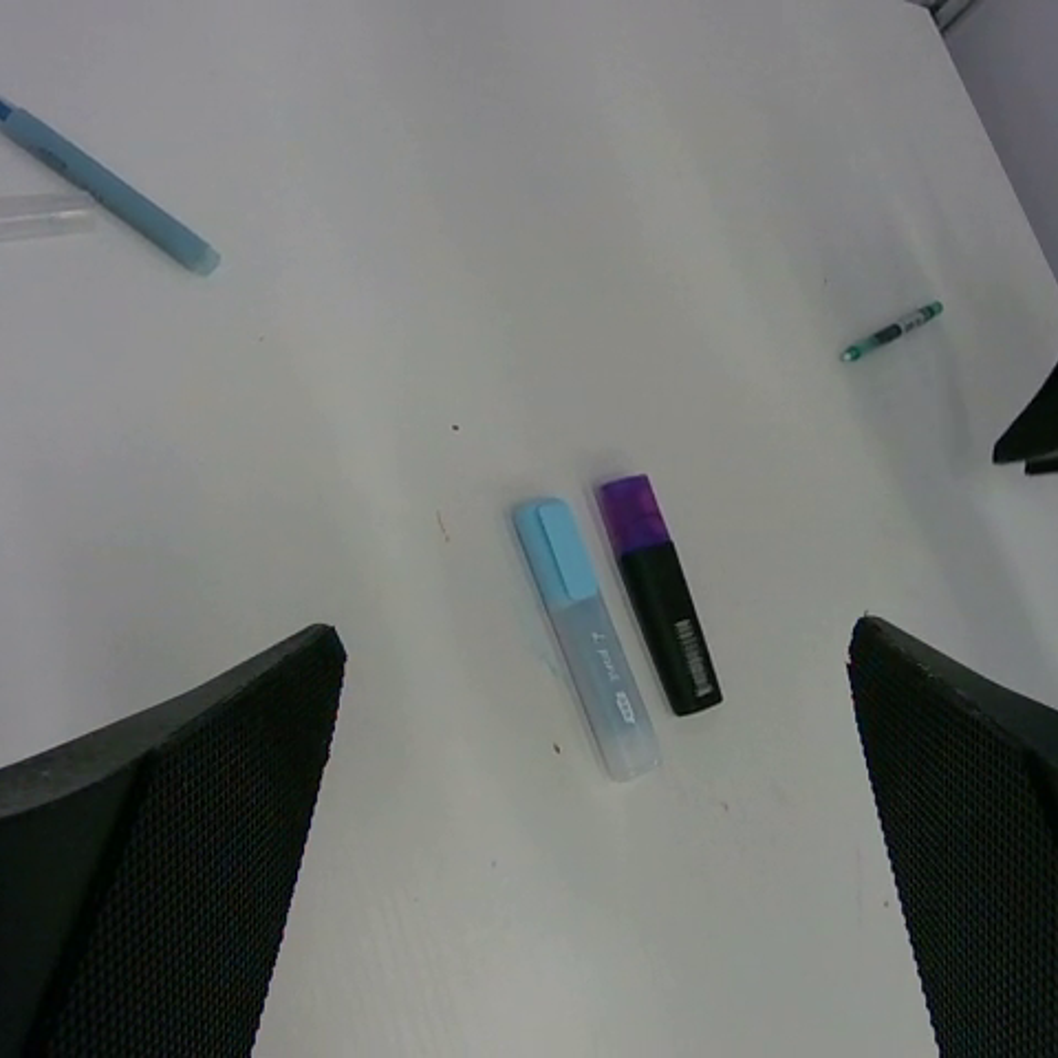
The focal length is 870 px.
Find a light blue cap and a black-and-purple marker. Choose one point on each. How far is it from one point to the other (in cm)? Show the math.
Light blue cap: pixel (545, 523), depth ≈ 35.0 cm
Black-and-purple marker: pixel (642, 545), depth ≈ 37.1 cm
Offset in the image plane ≈ 4.1 cm
Depth offset = 37.1 − 35.0 = 2.1 cm
Total distance = √(offset in the image plane² + depth offset²) = √(4.1² + 2.1²) = 4.6 cm
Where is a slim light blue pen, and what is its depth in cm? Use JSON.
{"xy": [16, 122], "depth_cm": 30.4}
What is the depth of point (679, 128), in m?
0.507
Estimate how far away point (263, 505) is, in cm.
30.9
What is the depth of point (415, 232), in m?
0.384
